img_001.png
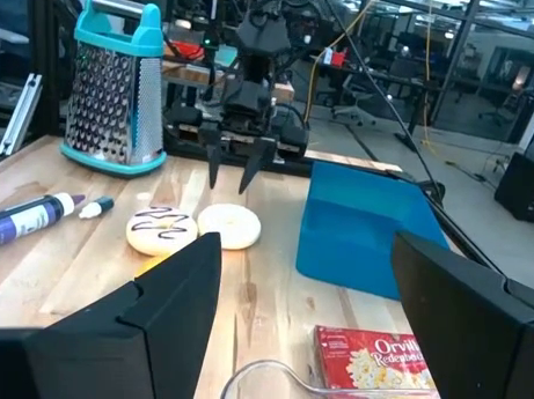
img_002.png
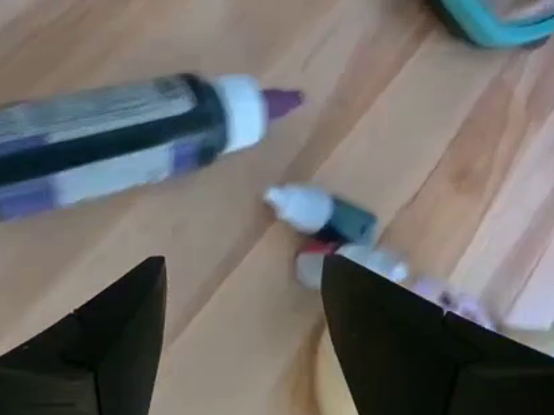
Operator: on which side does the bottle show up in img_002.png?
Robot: Left.
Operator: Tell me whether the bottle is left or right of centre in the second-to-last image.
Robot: Left.
